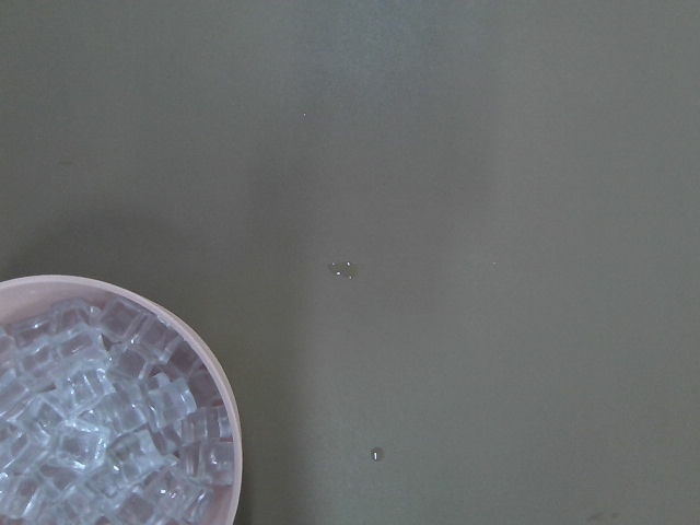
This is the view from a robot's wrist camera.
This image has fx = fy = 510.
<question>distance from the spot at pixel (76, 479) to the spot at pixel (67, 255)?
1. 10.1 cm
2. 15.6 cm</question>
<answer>2</answer>
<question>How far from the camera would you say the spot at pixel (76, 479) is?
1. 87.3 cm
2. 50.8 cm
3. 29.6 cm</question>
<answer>3</answer>
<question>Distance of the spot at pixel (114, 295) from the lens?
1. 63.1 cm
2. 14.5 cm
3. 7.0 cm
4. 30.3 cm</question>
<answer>4</answer>
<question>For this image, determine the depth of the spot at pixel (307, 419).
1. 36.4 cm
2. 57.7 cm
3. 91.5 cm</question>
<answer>1</answer>
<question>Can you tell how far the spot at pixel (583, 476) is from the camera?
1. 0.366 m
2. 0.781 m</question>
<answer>1</answer>
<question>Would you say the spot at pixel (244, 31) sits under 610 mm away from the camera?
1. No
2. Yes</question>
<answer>2</answer>
